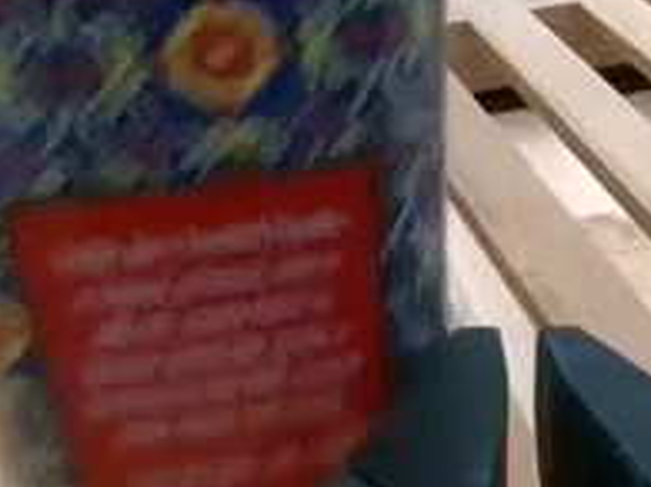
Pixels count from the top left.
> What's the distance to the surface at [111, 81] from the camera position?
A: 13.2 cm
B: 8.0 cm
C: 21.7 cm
B: 8.0 cm
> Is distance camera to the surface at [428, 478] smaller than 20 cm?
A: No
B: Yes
B: Yes
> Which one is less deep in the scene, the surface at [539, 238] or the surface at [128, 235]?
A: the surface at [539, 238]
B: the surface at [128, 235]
B: the surface at [128, 235]
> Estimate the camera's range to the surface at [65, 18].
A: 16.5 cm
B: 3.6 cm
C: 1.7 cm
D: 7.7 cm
D: 7.7 cm
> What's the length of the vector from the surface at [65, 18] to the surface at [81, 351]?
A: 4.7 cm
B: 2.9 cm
B: 2.9 cm
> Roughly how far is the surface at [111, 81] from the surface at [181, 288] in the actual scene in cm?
1.8 cm.
